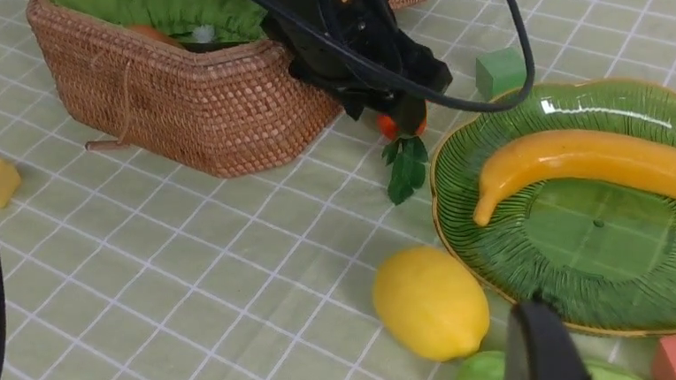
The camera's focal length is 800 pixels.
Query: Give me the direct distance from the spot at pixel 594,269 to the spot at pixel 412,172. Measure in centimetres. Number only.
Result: 15.3
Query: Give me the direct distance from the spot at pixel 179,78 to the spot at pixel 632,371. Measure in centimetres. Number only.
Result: 38.3
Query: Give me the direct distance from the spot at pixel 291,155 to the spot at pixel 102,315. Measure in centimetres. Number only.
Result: 20.6
